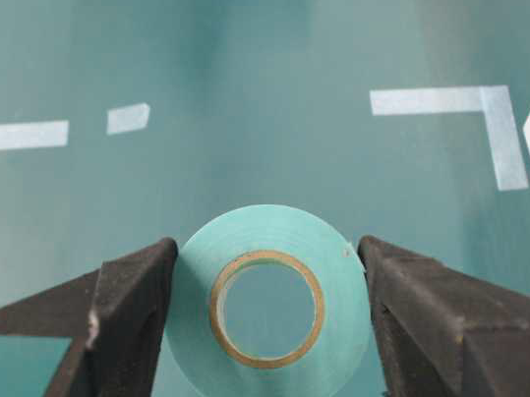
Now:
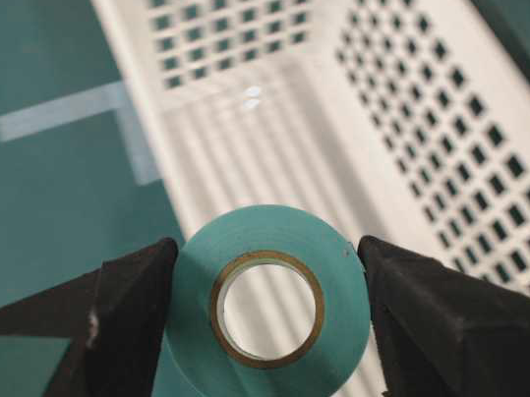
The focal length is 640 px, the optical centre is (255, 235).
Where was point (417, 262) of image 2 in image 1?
on the gripper
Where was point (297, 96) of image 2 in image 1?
out of view
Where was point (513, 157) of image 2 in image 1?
out of view
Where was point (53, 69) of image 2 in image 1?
[430, 59]
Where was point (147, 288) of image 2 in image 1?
on the gripper
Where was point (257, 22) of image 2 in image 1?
out of view
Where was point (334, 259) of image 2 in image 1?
moved
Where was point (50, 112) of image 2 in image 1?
[422, 99]
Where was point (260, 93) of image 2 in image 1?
out of view
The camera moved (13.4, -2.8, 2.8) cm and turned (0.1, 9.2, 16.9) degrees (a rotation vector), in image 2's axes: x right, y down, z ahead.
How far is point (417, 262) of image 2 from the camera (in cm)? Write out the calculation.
In image 1: it moves with the camera, so can't triangulate
Estimated depth ≈ 13.0 cm
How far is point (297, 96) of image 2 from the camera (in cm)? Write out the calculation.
In image 1: out of view, so can't triangulate
Estimated depth ≈ 38.4 cm
